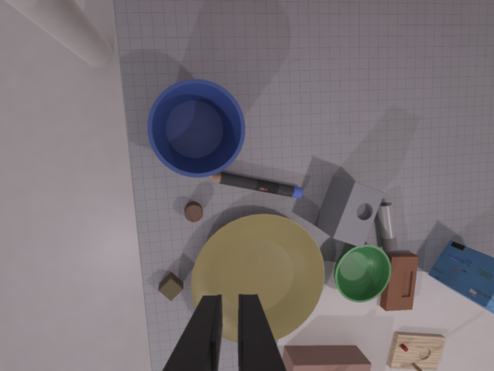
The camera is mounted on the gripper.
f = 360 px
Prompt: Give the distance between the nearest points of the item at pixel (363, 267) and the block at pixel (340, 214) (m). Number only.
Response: 0.011

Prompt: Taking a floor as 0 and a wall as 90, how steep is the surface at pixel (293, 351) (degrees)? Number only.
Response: 90

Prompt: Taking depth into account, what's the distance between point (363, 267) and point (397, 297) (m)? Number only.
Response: 0.069

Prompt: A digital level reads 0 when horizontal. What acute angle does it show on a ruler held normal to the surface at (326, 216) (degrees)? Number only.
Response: 0

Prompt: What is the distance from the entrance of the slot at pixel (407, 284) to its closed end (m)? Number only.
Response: 0.004

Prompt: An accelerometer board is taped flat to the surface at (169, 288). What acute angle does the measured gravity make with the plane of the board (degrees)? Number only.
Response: 90

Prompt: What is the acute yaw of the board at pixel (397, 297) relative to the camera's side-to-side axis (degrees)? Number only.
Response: 87

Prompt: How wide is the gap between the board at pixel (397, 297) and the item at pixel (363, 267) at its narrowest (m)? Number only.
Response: 0.013

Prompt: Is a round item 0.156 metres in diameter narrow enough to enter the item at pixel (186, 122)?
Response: No.

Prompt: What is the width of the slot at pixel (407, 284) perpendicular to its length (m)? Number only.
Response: 0.015

